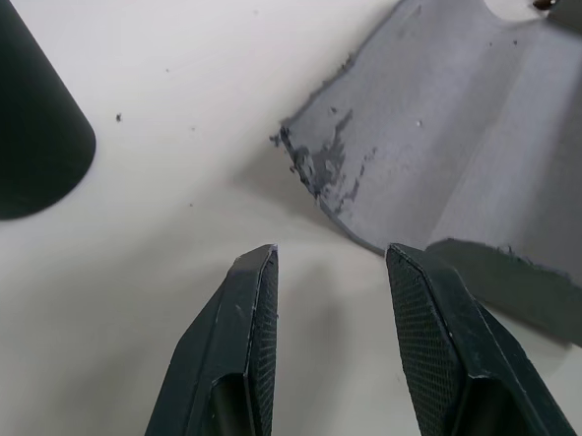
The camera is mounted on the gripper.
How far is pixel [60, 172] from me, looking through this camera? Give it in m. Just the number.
0.152
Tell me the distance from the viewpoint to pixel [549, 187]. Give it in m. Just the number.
0.145
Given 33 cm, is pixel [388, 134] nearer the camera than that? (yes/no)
yes
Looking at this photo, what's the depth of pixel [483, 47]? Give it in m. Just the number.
0.188
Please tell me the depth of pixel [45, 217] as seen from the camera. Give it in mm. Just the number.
154
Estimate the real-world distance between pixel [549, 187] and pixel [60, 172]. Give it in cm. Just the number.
18.8
